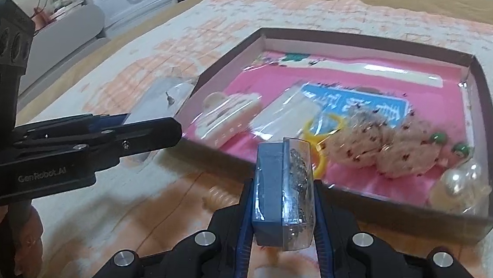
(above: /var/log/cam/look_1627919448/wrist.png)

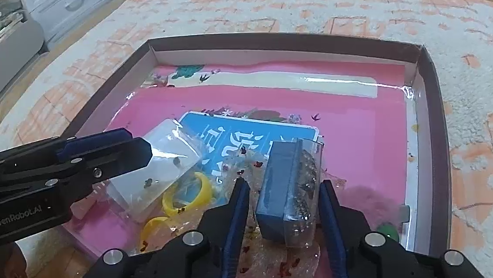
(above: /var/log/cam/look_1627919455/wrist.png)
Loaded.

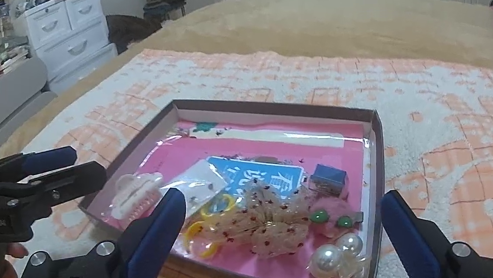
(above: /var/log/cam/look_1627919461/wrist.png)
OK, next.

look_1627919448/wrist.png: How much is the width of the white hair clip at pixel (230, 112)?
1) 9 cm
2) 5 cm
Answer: 2
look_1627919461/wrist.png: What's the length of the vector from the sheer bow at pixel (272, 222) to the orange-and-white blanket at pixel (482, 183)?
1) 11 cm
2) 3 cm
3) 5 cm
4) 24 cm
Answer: 4
